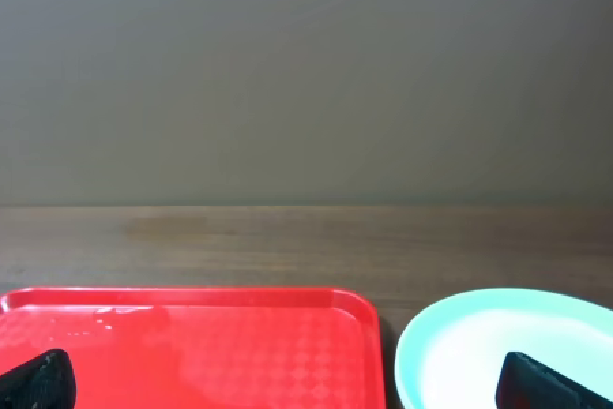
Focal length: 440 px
| gripper tip distance to the plate @ <594, 345> (meters) | 0.345 |
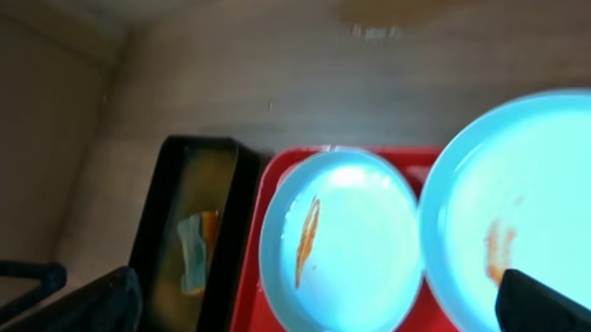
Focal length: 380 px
| gripper tip distance to the plate @ <561, 192> (meters) | 0.237 |
